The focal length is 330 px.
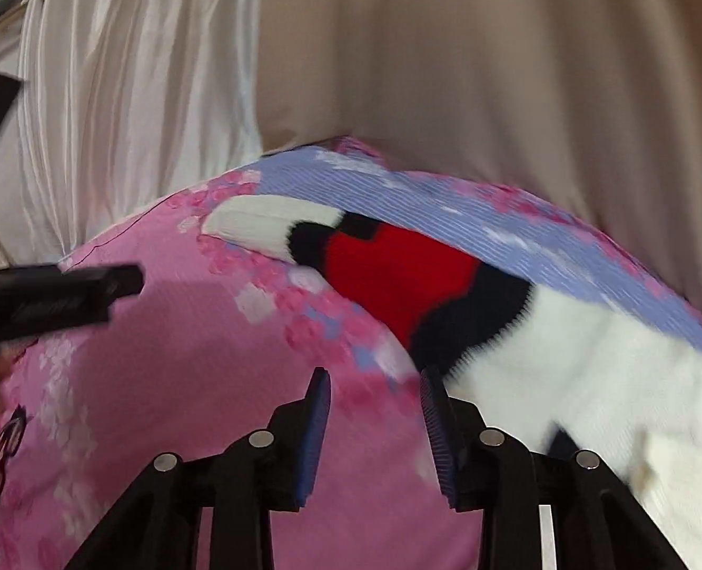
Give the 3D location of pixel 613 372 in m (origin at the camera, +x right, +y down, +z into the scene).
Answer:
(0.197, 0.065, 0.180)

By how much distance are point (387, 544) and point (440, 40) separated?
0.484 m

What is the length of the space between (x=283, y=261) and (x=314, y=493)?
20.5 cm

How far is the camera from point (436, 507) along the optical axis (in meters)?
0.154

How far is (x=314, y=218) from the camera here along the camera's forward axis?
13.09 inches

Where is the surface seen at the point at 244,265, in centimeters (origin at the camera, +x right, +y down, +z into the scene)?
(-10.5, -1.9, 30.8)

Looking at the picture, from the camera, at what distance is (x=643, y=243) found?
0.901 ft

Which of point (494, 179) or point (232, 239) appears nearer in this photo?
point (232, 239)

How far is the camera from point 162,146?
0.386 m

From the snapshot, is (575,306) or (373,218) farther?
(373,218)

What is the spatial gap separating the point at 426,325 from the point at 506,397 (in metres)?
0.074

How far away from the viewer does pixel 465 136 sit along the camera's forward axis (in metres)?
0.389

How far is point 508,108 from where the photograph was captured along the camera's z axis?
318mm

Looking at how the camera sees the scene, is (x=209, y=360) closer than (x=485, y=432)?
No

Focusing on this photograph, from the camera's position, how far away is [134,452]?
0.578ft

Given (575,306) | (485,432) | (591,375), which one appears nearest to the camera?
(485,432)

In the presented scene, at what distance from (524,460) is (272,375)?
19.2 cm

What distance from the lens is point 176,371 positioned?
0.227m

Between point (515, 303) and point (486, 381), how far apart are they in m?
0.084

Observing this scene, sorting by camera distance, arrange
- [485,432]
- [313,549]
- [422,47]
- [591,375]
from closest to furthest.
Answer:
[485,432]
[313,549]
[591,375]
[422,47]

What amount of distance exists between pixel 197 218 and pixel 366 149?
0.980ft

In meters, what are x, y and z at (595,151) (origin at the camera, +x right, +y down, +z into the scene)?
(0.276, -0.157, 0.272)

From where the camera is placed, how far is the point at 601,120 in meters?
0.238
